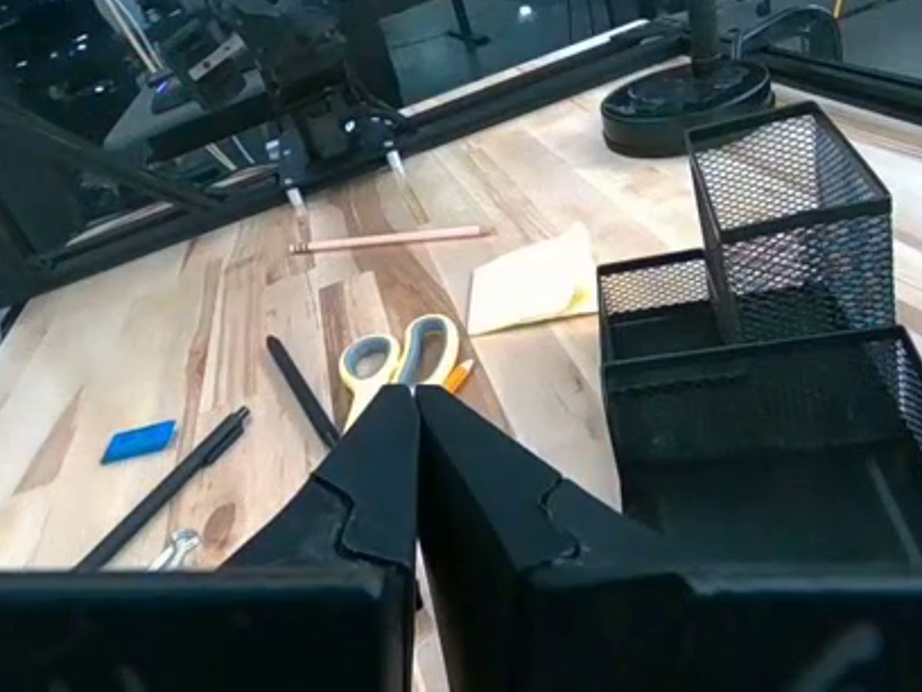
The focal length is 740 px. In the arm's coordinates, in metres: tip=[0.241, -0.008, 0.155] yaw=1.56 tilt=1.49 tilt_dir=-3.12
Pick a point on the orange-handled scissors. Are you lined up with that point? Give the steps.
Orange-handled scissors: at (401, 365)
Where the gripper would land if it went straight down: below the picture
Gap right in the picture ≈ -0.039 m
Gap up in the picture ≈ 0.264 m
Picture right, in the arm's axes = (cos(yaw), sin(yaw)) = (cos(1.56), sin(1.56)) = (0.011, 1.000)
Picture up, in the arm's axes = (-sin(yaw), cos(yaw)) = (-1.000, 0.011)
Move = gap right × picture right + gap up × picture up = -0.039 × (0.011, 1.000) + 0.264 × (-1.000, 0.011) = (-0.264, -0.036) m
New position = tip + move = (0.241, -0.008) + (-0.264, -0.036) = (-0.023, -0.044) m
Length of the move = √((-0.264)² + (-0.036)²) = 0.266 m
Lined up (within 0.02 m)? 0.266 ≥ 0.02, so no
